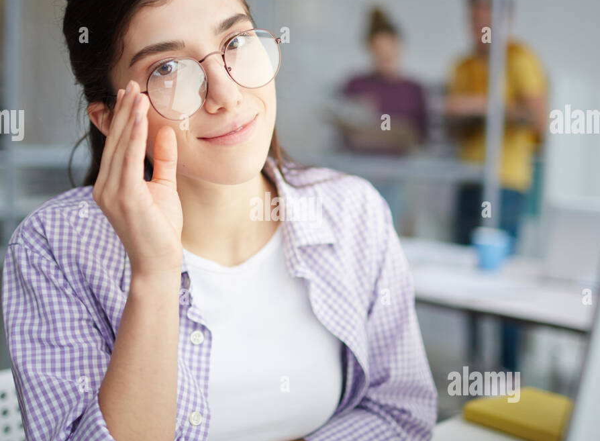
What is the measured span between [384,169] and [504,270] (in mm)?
1757

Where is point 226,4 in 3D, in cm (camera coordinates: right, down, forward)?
(-9, -25, 83)

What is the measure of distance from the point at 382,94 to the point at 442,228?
42.9 inches

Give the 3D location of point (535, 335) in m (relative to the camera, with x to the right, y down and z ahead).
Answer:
(1.13, 0.55, 3.43)

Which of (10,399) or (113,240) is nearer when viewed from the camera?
(113,240)

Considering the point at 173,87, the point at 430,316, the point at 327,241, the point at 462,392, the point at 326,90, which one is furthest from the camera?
the point at 326,90

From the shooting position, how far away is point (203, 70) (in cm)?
77

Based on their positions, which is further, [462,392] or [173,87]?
[462,392]

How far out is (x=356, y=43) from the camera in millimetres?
5600

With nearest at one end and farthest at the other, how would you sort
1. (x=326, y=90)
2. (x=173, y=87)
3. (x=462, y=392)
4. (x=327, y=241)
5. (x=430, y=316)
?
(x=173, y=87) < (x=327, y=241) < (x=462, y=392) < (x=430, y=316) < (x=326, y=90)

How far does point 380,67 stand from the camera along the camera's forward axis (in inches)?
176

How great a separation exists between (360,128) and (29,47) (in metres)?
2.22

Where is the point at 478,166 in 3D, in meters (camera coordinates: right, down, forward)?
(0.88, -0.27, 3.56)

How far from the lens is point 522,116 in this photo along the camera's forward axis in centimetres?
332

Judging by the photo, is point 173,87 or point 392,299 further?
point 392,299

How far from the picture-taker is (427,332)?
153 inches

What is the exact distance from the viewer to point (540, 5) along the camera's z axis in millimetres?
4764

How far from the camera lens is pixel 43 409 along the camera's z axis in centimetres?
74

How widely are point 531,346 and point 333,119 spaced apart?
2105 millimetres

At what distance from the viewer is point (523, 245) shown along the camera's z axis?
357cm

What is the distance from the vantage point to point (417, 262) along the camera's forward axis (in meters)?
2.32

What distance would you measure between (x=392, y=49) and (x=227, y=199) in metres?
3.69

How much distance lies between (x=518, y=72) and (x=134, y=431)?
117 inches
